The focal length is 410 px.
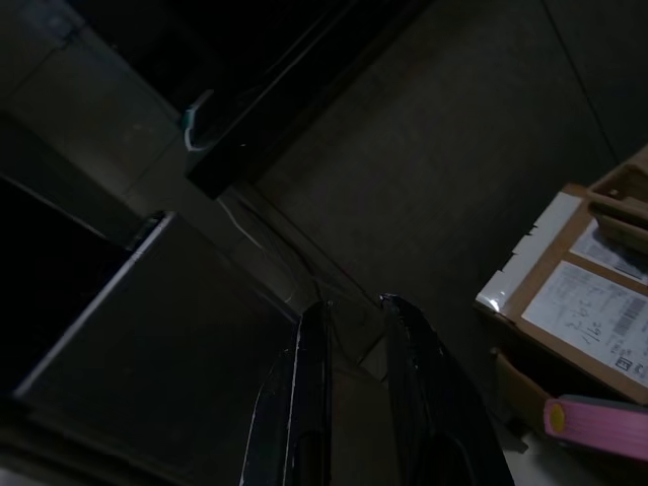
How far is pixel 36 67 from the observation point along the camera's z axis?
81.6 cm

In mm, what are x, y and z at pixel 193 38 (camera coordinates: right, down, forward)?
(-276, -433, 852)

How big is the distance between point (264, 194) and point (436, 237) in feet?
0.81

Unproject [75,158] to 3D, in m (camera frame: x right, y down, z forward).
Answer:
(-0.529, -0.180, 0.864)

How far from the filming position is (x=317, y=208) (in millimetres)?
500

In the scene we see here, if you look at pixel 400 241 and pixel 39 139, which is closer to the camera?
pixel 400 241

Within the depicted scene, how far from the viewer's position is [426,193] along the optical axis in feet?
1.75

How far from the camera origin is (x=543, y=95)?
0.53 meters

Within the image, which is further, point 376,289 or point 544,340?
point 376,289

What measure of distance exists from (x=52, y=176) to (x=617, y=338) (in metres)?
0.81

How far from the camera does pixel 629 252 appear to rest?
435 millimetres

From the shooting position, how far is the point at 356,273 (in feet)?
1.81

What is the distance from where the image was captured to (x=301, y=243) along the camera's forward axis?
51.4 centimetres

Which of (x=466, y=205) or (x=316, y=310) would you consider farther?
(x=466, y=205)

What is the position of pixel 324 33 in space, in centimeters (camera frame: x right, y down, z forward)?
(0.0, -21.4, 41.3)

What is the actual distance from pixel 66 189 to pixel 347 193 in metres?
0.48

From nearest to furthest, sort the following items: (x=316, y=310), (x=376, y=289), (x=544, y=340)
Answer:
(x=316, y=310) → (x=544, y=340) → (x=376, y=289)

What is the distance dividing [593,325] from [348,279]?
28.1 cm

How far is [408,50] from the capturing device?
17.93 inches

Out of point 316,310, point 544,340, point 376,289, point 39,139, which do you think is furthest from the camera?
point 39,139

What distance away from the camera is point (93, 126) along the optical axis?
0.86m

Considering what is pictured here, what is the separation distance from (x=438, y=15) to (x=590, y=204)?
275mm

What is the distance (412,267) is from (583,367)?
0.762 ft
